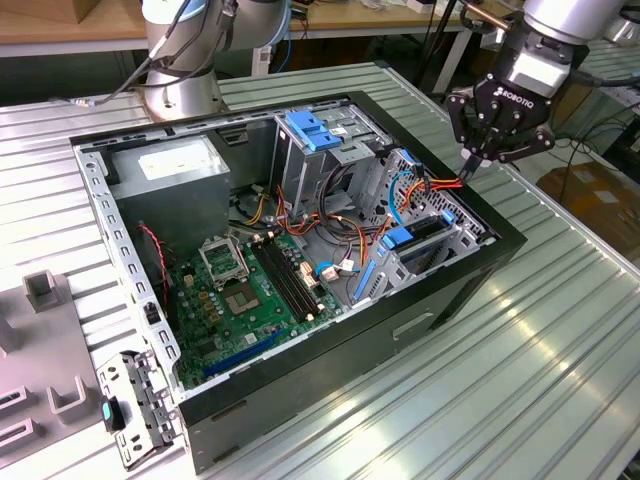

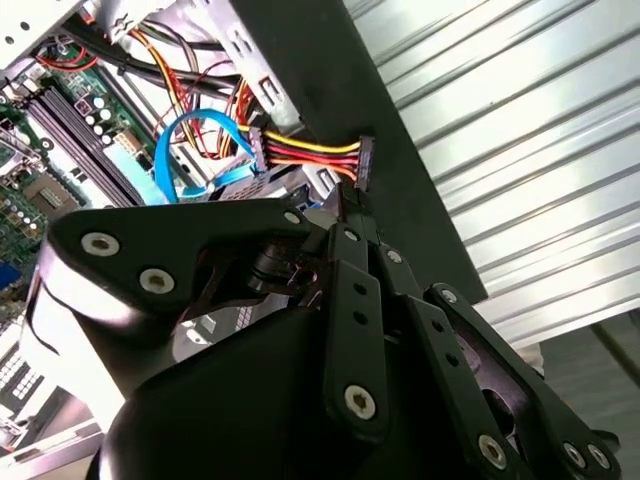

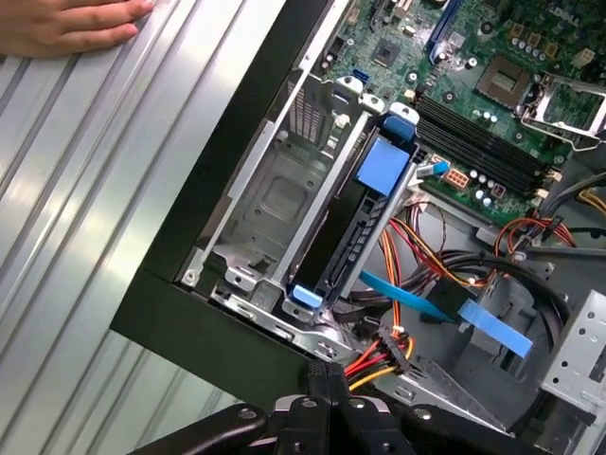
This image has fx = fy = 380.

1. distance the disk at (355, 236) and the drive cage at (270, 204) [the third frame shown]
16.5 cm
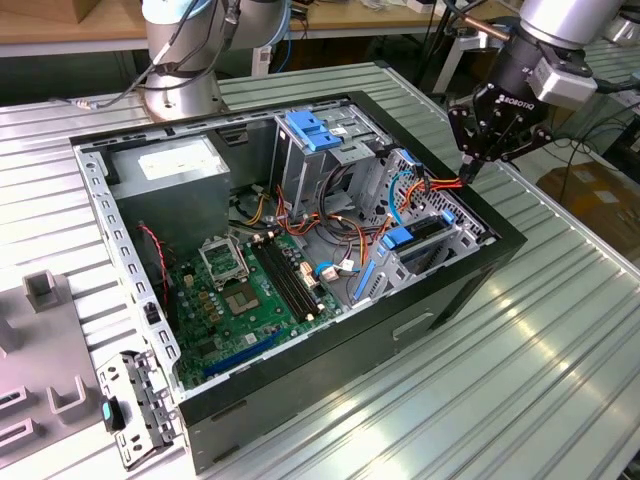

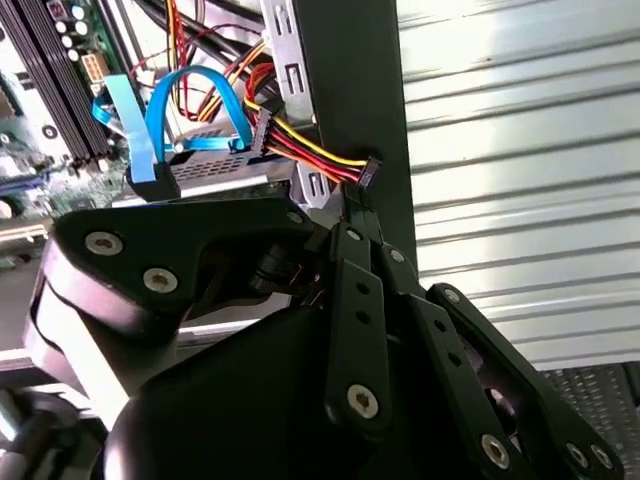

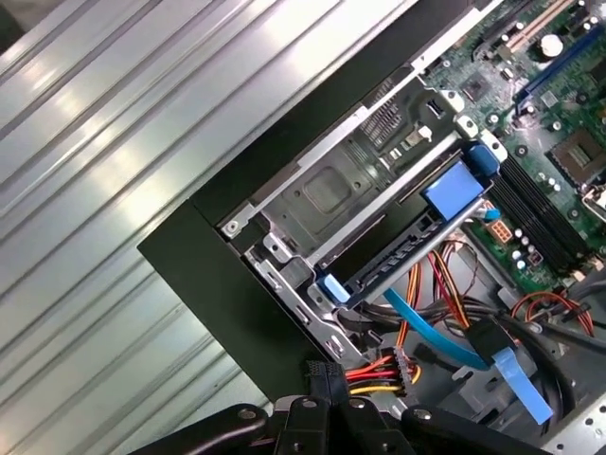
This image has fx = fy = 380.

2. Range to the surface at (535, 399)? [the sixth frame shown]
14.9 cm
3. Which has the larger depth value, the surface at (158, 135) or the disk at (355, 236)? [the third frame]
the surface at (158, 135)
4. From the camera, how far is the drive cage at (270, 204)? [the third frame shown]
36.2 cm
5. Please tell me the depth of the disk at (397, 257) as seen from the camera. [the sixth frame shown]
21.0 cm
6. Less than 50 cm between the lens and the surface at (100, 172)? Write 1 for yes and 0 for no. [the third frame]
1
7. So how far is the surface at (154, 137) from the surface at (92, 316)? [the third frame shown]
18.6 cm
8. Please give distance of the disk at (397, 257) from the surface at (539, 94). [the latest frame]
25.6 cm
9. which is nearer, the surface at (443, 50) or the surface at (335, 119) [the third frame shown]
the surface at (335, 119)
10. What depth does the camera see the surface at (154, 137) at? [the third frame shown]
36.4 cm
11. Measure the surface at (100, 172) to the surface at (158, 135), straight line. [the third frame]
6.8 cm
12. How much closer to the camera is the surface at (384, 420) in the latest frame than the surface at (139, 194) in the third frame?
25.4 cm
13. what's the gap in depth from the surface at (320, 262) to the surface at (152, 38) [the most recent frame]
15.3 cm
